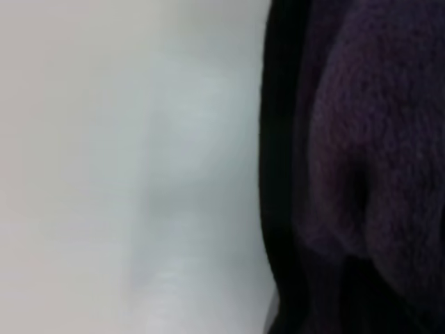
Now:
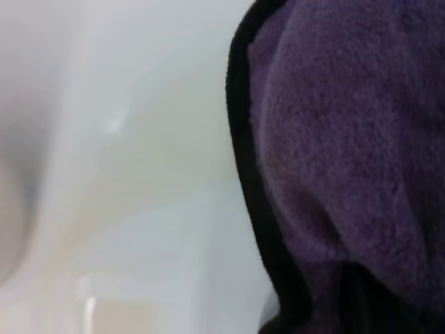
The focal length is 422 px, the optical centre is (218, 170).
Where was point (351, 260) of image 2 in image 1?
on the gripper
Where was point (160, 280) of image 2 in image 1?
out of view
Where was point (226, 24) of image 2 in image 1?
out of view
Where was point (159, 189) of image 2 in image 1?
out of view
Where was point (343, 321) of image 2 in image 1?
on the gripper
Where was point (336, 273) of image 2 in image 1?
moved
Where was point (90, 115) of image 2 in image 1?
out of view
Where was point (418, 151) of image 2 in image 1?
out of view
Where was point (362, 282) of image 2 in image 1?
on the gripper
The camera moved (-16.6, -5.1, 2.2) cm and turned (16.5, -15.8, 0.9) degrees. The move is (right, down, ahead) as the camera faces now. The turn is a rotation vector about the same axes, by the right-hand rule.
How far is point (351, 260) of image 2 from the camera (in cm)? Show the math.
Match in image 1: it moves with the camera, so can't triangulate
Depth ≈ 11.2 cm
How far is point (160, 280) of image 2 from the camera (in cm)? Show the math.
Match in image 1: out of view, so can't triangulate
Depth ≈ 14.5 cm
